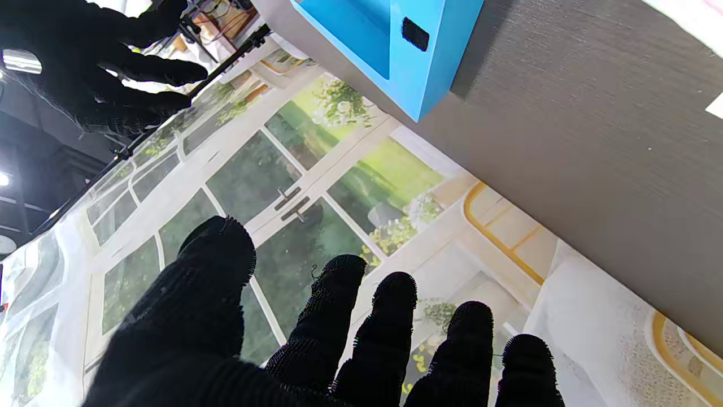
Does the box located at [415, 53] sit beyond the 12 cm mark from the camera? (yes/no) Yes.
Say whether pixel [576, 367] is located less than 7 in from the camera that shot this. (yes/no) No.
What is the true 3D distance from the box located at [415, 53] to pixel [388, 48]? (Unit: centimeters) A straight line from the box located at [415, 53] to pixel [388, 48] would be 12.5 cm long.
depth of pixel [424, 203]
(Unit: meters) Looking through the camera, pixel [424, 203] is about 0.520 m away.
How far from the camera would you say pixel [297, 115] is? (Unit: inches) Along the camera's viewing axis, pixel [297, 115] is 28.4 in out.
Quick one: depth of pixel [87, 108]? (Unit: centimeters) From where the picture was taken, pixel [87, 108] is about 21.8 cm away.
